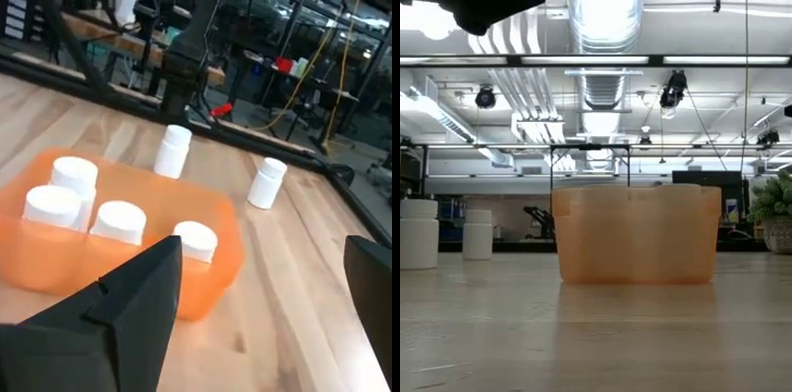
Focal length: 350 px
In this image, the depth of the orange basket at pixel (22,256) is roughly 257 mm.
The distance of the spot at pixel (103,237) from the orange basket at pixel (22,256) is about 57 mm.
Relative to the camera, the spot at pixel (216,268) sits at a depth of 260 mm.
As far as I can tell, the spot at pixel (103,237) is 250 mm from the camera.
